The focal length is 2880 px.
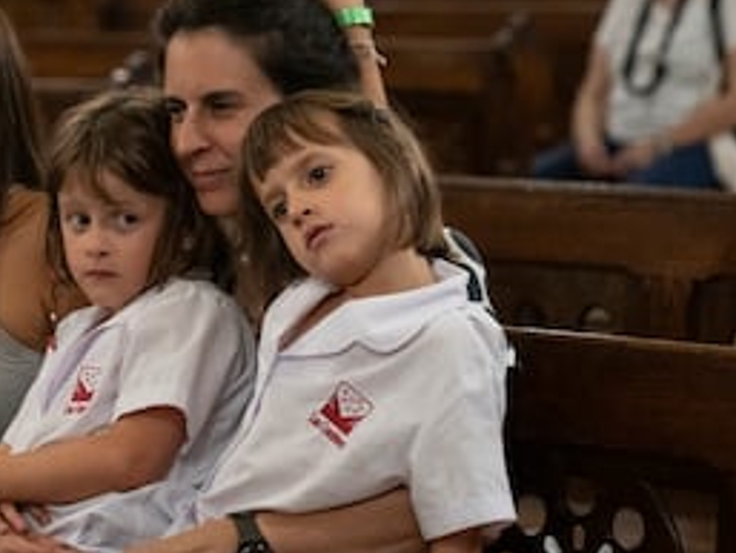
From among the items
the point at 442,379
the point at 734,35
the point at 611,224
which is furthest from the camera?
the point at 734,35

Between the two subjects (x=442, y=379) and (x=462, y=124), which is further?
(x=462, y=124)

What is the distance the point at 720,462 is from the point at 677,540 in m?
0.12

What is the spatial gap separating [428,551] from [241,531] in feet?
0.65

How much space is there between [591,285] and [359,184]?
5.29 ft

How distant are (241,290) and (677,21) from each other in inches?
157

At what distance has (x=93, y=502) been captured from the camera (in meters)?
3.29

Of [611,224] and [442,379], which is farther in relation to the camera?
[611,224]

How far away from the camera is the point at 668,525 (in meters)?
3.24

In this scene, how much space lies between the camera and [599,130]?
7256 millimetres

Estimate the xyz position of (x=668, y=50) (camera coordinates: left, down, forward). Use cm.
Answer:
(-74, -55, 710)

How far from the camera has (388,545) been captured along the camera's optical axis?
302 centimetres

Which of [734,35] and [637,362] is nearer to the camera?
[637,362]

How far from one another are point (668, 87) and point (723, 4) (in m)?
0.25

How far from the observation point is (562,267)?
458 centimetres

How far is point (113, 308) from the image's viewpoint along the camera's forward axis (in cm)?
332

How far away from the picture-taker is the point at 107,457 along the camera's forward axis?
3184 mm

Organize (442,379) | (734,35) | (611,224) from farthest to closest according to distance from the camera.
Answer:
(734,35) > (611,224) > (442,379)

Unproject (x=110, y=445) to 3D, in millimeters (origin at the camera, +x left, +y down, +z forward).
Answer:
(286, 187, 3190)

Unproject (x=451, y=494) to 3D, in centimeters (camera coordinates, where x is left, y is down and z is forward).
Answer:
(-8, 22, 292)

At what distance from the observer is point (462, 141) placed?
718 centimetres

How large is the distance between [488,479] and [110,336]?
56cm

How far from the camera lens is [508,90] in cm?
707
